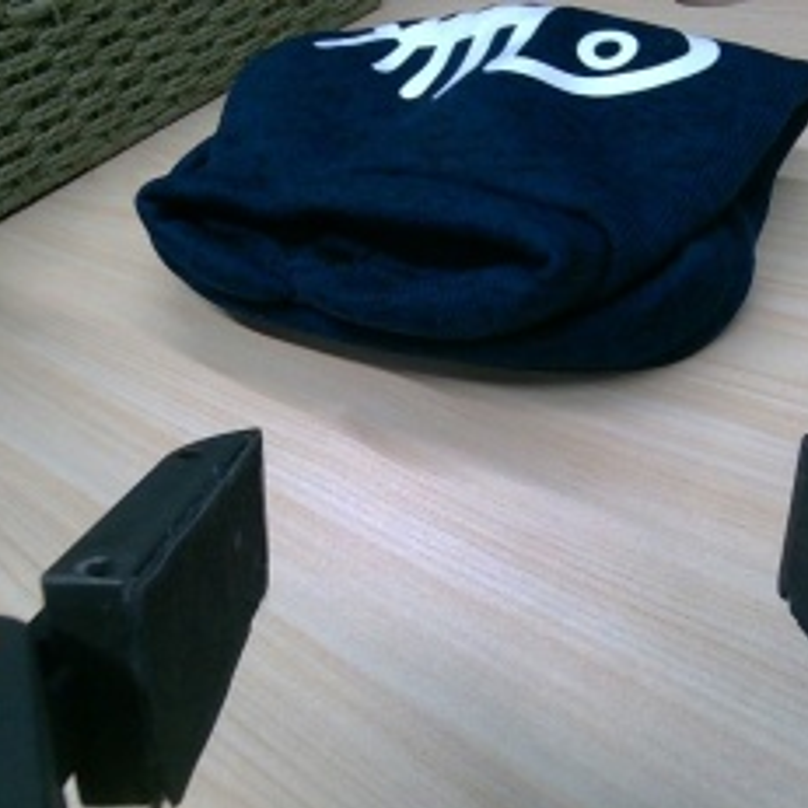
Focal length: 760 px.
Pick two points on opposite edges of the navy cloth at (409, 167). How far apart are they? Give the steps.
Actual size ≈ 19.1 cm
Edges: (216, 135), (761, 226)
Size in pixels = √((761 - 216)² + (226 - 135)²) = 553 px
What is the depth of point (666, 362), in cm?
21.5
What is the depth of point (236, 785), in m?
0.151
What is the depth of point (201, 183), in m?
0.246
